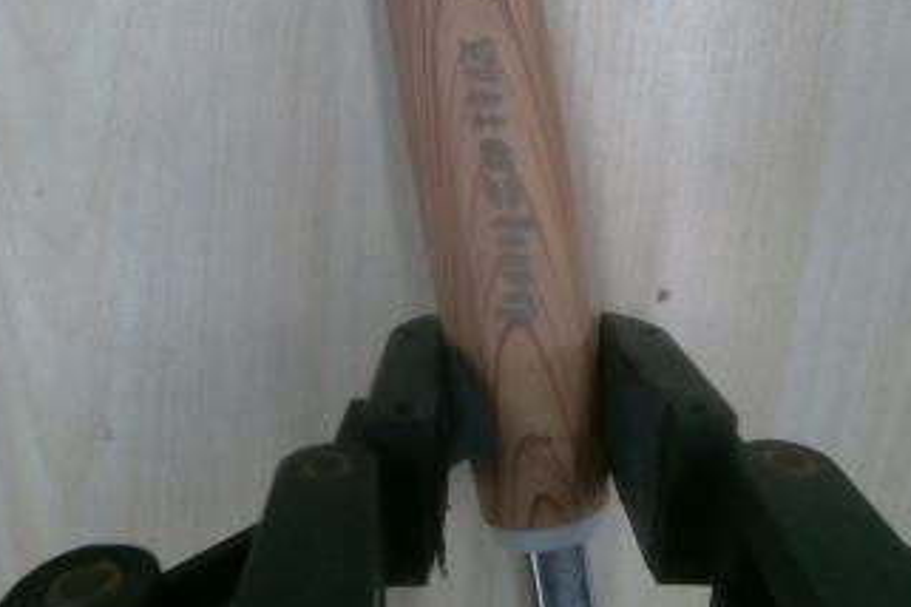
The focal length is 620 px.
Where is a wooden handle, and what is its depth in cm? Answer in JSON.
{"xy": [469, 32], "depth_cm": 7.9}
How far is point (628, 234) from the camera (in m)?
0.11
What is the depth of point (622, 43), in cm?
10.1
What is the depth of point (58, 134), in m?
0.11
